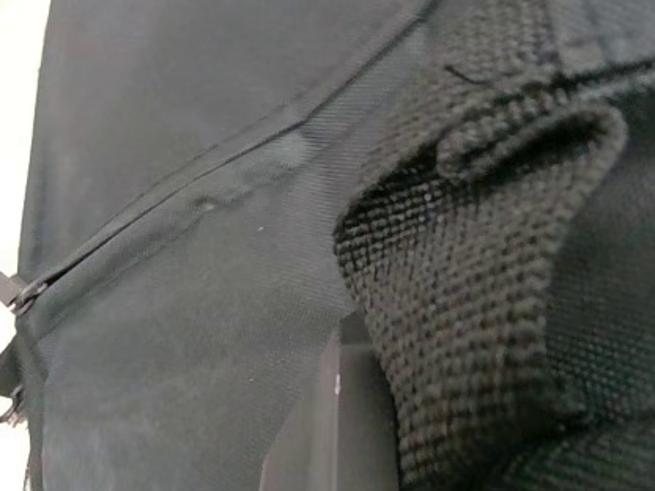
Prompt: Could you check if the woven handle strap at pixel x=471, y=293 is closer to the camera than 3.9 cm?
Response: No

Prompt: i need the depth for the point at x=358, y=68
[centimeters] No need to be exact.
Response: 14 cm

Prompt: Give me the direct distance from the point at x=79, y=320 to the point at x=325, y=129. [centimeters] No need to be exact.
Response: 10 cm

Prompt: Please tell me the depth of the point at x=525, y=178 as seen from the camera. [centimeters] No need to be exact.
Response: 6 cm

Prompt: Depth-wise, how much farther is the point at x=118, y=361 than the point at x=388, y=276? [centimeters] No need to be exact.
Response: 10 cm

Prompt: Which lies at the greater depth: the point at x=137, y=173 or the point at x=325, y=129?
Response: The point at x=137, y=173

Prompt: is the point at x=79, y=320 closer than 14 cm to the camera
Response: No

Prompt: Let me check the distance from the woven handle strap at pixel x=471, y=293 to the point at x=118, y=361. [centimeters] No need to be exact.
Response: 13 cm

